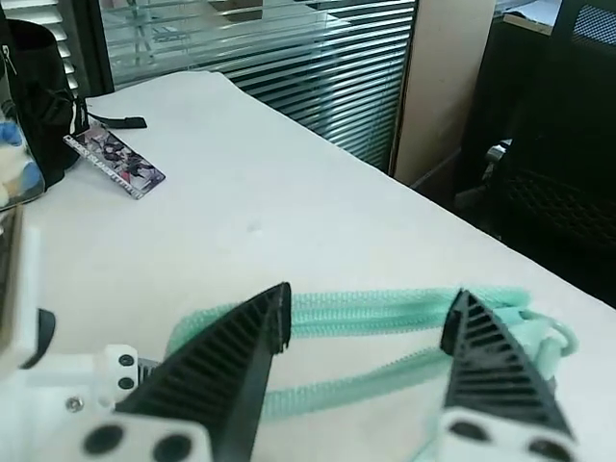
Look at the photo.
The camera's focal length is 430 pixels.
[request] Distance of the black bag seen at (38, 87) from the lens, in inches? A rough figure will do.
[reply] roughly 17 inches
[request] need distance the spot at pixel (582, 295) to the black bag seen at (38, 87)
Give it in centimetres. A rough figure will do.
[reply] roughly 58 centimetres
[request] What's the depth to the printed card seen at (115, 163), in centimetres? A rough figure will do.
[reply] roughly 47 centimetres
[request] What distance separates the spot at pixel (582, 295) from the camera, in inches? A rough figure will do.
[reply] roughly 17 inches
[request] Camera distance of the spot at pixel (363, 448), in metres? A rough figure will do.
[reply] roughly 0.30 metres
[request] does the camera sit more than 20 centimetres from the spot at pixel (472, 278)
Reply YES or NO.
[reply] YES
